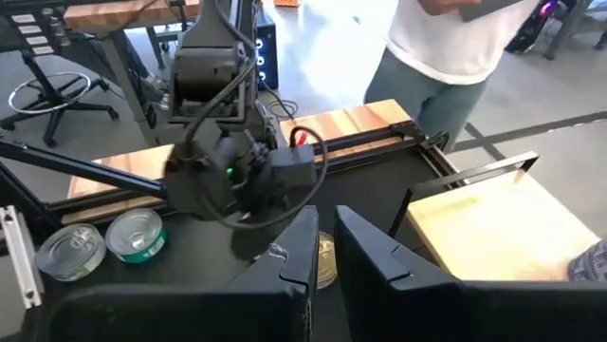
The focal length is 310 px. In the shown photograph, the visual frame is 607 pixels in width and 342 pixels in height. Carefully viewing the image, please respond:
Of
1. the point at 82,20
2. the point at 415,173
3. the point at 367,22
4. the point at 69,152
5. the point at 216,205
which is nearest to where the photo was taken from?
the point at 216,205

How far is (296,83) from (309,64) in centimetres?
30.9

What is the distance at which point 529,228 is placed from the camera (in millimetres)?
379

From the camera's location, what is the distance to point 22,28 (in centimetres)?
120.3

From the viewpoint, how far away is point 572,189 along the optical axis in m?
1.677

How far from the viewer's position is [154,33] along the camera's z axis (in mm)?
2285

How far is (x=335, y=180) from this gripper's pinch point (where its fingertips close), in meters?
0.522

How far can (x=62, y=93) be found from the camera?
1.982 m

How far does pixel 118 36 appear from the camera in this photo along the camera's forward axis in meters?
1.328

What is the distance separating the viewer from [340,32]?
9.784 ft

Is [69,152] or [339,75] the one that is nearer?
[69,152]

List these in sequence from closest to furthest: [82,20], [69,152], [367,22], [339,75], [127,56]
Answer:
[82,20]
[127,56]
[69,152]
[339,75]
[367,22]

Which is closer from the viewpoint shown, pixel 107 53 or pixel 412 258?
pixel 412 258

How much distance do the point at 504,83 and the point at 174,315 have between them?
9.754ft

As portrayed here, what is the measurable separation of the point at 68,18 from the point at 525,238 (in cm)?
152.3

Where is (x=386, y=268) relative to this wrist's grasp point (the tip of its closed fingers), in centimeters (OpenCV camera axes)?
(0.7, 0.2, -4.6)

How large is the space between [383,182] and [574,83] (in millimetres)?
2757

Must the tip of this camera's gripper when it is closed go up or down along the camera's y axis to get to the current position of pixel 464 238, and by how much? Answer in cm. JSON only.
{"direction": "down", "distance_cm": 6.4}

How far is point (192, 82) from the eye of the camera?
0.296 metres

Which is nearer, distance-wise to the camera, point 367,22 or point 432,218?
point 432,218

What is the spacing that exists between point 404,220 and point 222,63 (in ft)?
1.381

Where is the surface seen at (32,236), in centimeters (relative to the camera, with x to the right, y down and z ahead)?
(-43.2, 10.5, 48.8)

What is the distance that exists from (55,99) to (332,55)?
2.027m

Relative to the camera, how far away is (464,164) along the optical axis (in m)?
1.807

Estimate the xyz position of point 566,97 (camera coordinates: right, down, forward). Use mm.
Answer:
(1969, -544, 2281)

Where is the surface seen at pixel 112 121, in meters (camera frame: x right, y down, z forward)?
(-1.236, -0.318, 1.984)

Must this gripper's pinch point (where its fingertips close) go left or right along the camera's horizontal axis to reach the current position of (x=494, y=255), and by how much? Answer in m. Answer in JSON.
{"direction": "right", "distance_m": 0.212}
